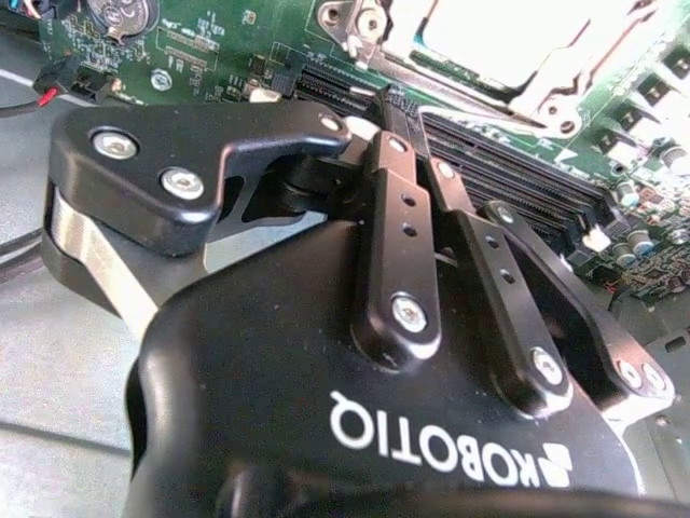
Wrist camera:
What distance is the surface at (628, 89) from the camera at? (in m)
0.145m
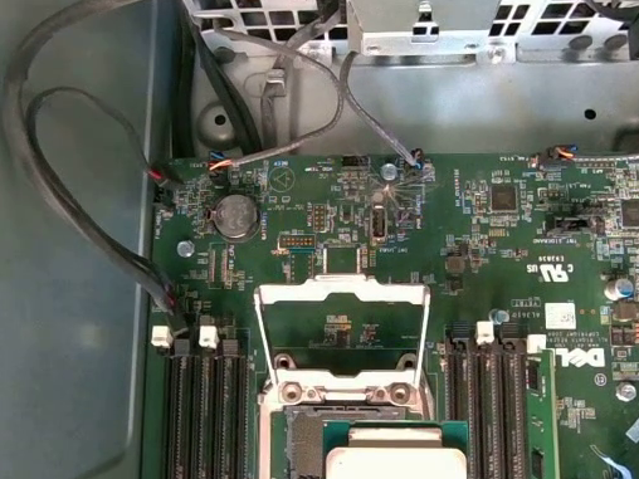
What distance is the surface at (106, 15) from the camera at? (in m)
0.201m
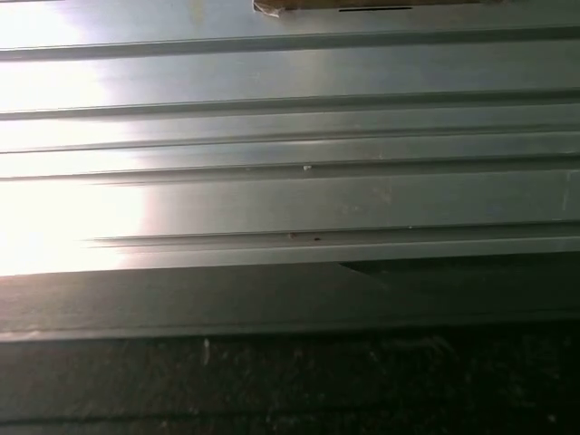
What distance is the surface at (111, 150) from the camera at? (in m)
0.218m
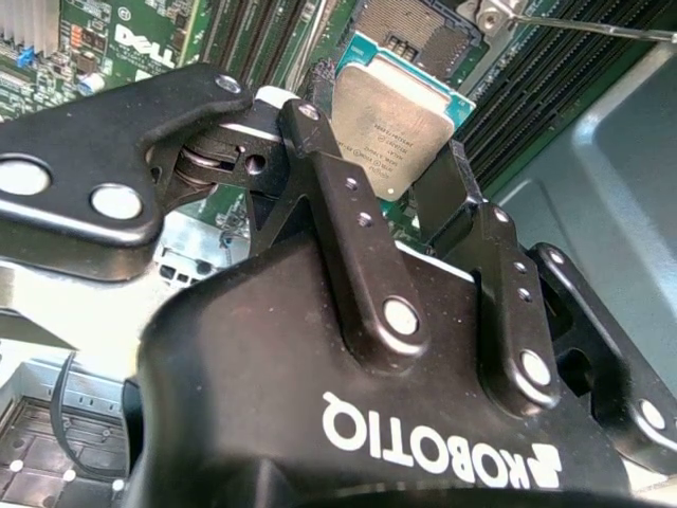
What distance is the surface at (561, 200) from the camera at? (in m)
0.193m
